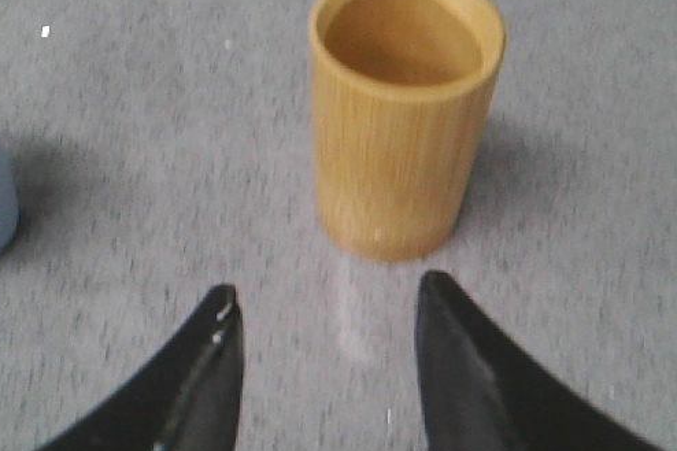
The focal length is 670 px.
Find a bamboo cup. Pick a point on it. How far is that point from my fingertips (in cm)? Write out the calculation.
Where the fingertips would meet: pixel (342, 329), depth ≈ 11.7 cm
Bamboo cup: pixel (406, 37), depth ≈ 30.7 cm
Forward = object depth - fingertip depth = 30.7 - 11.7 = 19.0 cm
Right of the fingertips ≈ 3.4 cm
Down from the fingertips ≈ -8.0 cm
Distance = √(forward² + right² + down²) = √(19.0² + 3.4² + (-8.0)²) = 20.9 cm
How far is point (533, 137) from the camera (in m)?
0.400
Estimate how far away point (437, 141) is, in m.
0.266
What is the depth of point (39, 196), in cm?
36.5
